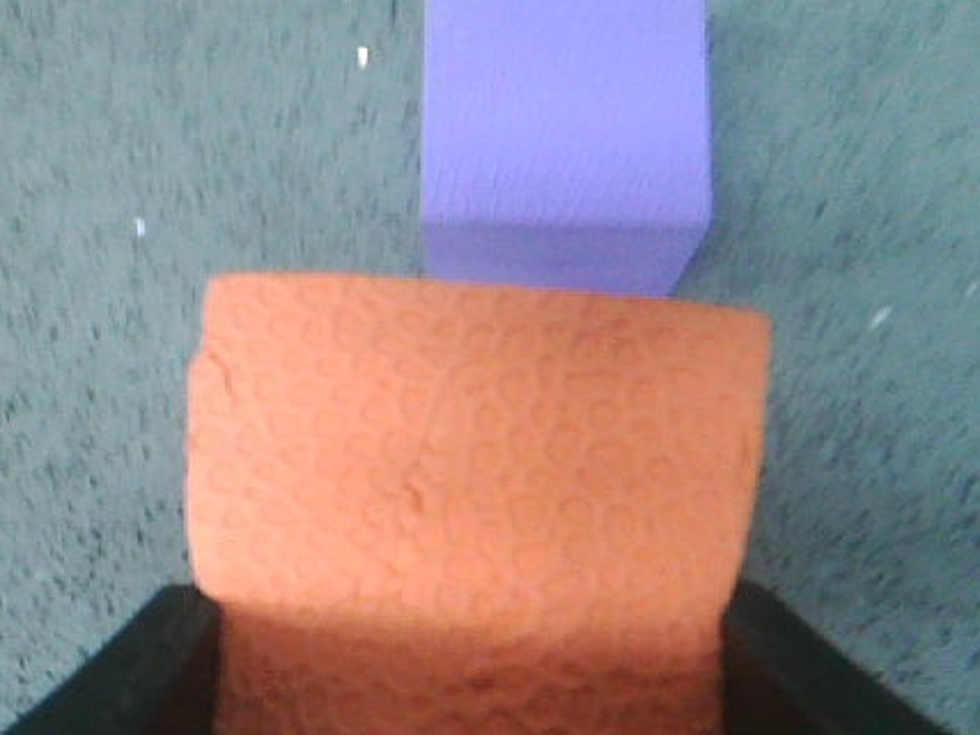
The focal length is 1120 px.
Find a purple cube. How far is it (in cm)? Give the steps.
Position in the image: (565, 122)
Edge pixels: (423, 122), (707, 130)
Size in the image = √((707 - 423)² + (130 - 122)²) = 284 px
True size ≈ 5.9 cm
Depth = focal length · true size / size in the image = 1120 · 5.9 / 284 = 23.3 cm
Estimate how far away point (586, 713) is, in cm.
10.6
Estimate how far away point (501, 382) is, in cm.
11.1
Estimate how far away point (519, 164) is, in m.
0.232
